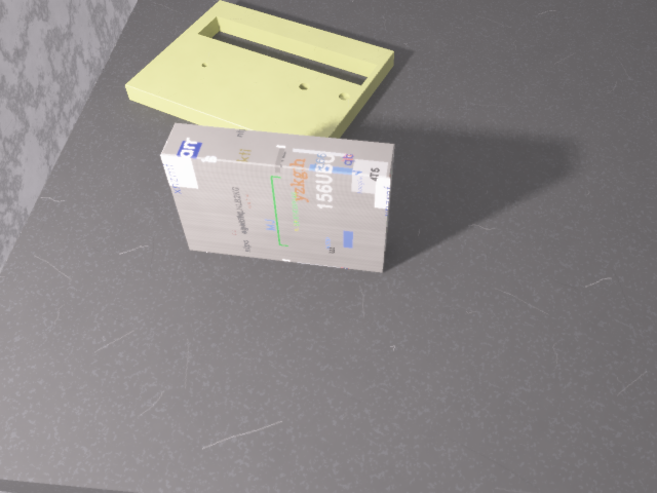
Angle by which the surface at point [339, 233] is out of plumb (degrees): 0
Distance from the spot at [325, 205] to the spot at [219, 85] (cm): 21.7
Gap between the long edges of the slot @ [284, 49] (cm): 3.3
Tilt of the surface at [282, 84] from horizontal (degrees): 0
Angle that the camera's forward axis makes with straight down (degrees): 38
